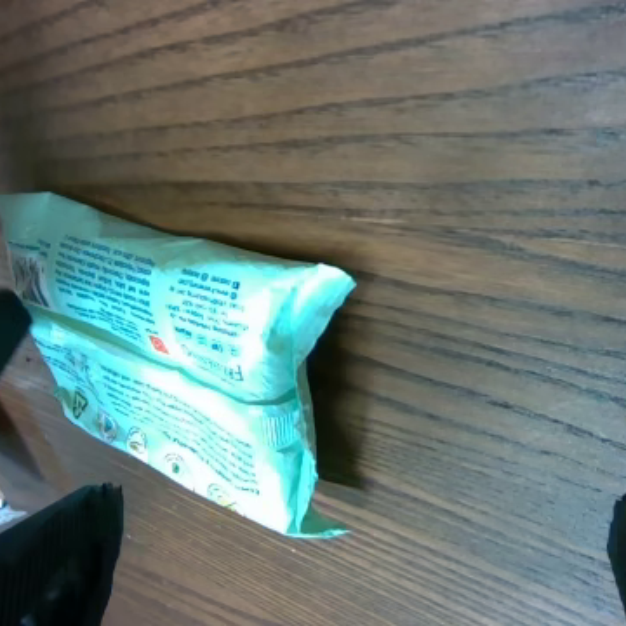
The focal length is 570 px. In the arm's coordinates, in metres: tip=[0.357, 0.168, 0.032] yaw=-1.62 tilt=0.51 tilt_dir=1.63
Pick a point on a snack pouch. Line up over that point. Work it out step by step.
Snack pouch: at (183, 319)
Going straight down, the gripper lands at: (456, 395)
Gap right in the image: about -0.057 m
Gap up in the image: about 0.015 m
Image right, in the arm's axes = (cos(yaw), sin(yaw)) = (cos(-1.62), sin(-1.62)) = (-0.049, -0.999)
Image up, in the arm's axes = (-sin(yaw), cos(yaw)) = (0.999, -0.049)
Move = gap right * image right + gap up * image up = -0.057 * (-0.049, -0.999) + 0.015 * (0.999, -0.049) = (0.018, 0.056) m
Goal = tip + move = (0.357, 0.168) + (0.018, 0.056) = (0.375, 0.224) m
Length of the move = sqrt(0.018^2 + 0.056^2) = 0.059 m
Lined up already (within 0.02 m)? 0.059 >= 0.02, so no
